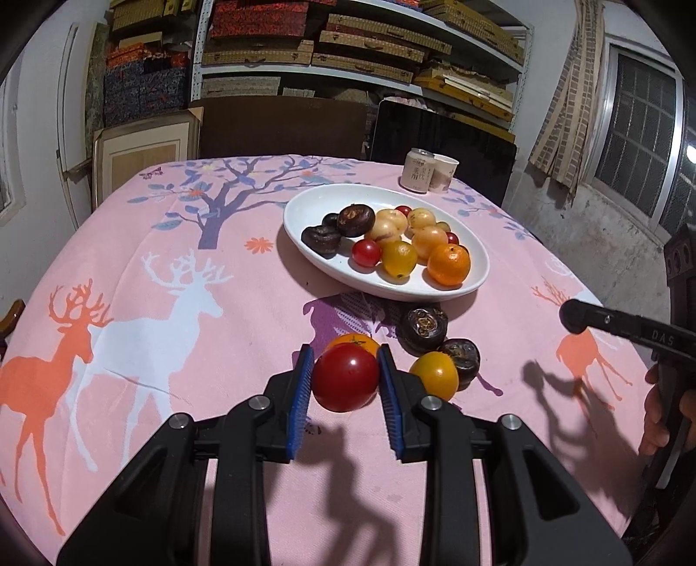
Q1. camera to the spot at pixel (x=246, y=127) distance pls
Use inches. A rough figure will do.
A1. 42 in

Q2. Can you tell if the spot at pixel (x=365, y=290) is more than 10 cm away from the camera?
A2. yes

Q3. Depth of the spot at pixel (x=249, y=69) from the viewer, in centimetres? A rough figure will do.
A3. 90 cm

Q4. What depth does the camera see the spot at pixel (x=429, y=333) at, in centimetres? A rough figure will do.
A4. 21 cm

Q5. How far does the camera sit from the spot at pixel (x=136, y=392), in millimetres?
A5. 134 mm

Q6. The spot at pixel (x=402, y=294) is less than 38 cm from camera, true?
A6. yes

